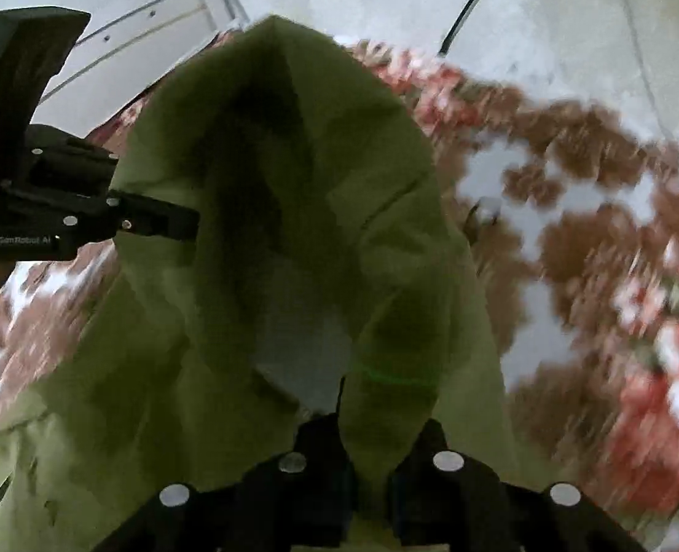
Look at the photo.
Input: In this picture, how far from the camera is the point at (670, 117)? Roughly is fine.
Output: 35 centimeters or so.
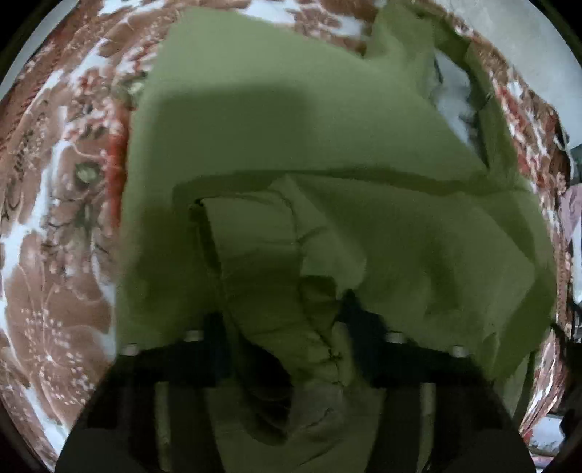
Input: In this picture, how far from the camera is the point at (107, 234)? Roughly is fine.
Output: 11 centimeters or so.
